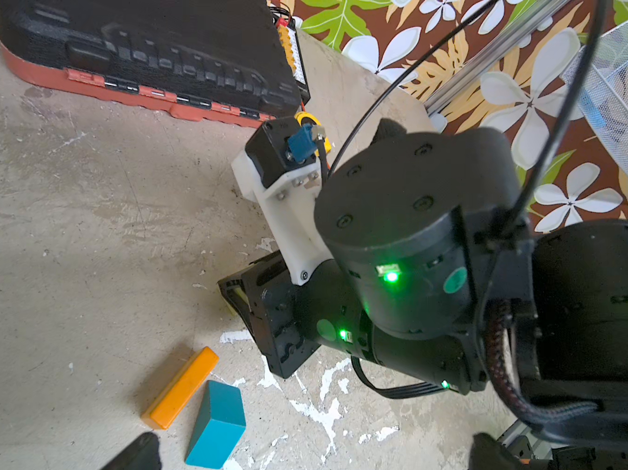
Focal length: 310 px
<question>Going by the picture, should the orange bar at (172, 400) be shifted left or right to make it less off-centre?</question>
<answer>right</answer>
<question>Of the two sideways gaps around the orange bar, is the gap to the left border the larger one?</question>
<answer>no</answer>
